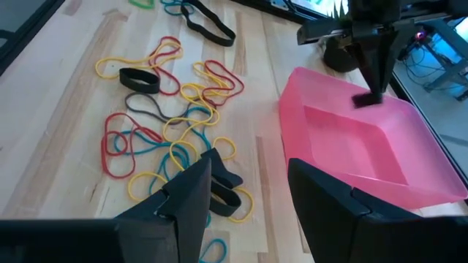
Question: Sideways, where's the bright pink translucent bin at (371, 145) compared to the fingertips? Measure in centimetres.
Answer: right: 23.9 centimetres

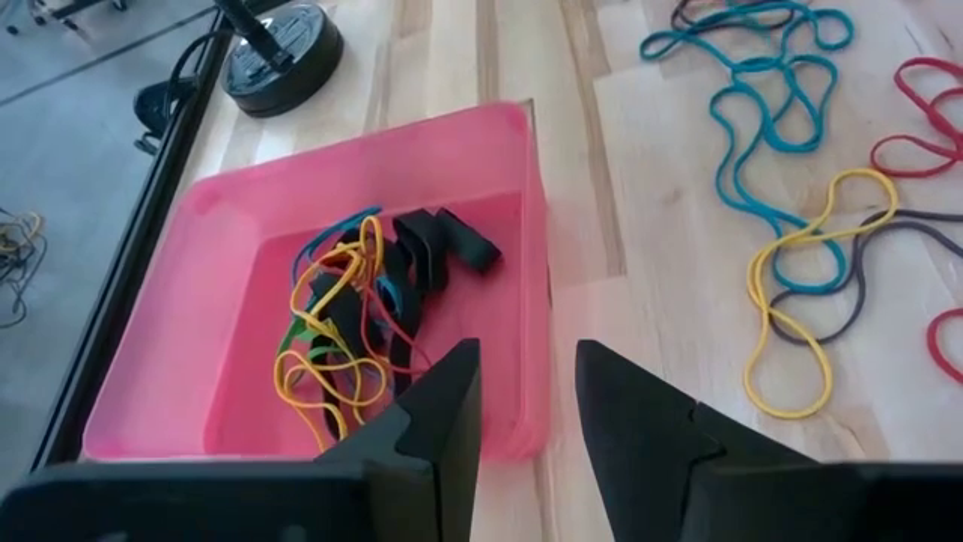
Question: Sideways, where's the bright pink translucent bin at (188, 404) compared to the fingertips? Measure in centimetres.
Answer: left: 20.3 centimetres

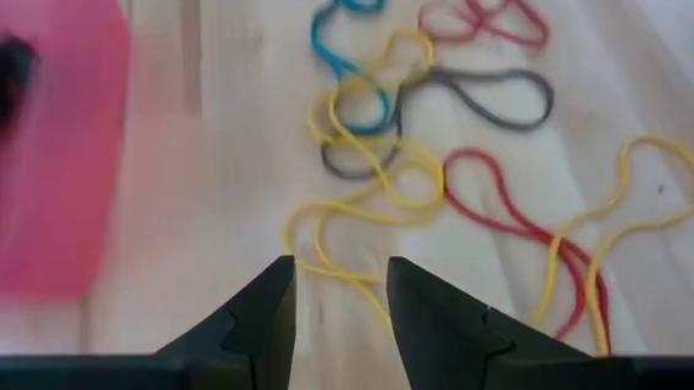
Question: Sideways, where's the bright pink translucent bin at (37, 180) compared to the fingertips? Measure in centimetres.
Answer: left: 15.0 centimetres

